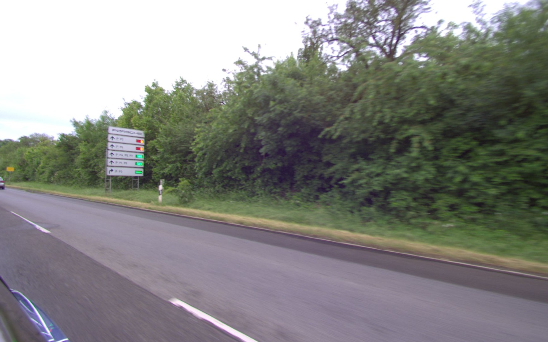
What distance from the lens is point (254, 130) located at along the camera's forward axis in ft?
51.6

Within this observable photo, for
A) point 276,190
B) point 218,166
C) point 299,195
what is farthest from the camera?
point 218,166

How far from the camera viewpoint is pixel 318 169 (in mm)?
13649

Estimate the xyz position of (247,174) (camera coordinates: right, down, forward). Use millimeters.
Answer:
(-1514, 171, 16749)

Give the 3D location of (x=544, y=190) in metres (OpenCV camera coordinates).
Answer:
(7.09, 0.50, 7.77)

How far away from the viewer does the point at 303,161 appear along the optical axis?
13.9 metres

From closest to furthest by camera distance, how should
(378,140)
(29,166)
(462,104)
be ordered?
(462,104)
(378,140)
(29,166)

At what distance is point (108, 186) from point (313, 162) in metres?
20.1

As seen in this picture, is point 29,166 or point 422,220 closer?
point 422,220

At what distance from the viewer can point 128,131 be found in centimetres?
2129

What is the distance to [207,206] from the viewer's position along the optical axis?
44.9ft

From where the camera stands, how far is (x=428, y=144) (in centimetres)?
835

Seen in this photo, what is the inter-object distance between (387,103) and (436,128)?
1.65m

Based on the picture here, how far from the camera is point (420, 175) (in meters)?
9.60

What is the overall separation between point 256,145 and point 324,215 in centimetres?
655

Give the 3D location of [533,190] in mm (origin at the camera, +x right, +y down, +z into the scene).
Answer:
(6795, 512, 7793)

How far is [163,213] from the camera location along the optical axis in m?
12.0

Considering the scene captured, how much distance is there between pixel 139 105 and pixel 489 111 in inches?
875

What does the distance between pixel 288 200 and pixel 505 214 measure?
803cm

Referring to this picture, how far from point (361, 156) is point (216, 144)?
8.60 metres

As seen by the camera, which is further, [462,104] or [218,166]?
[218,166]

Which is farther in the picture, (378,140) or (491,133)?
(378,140)

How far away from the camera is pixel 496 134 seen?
8.76 meters
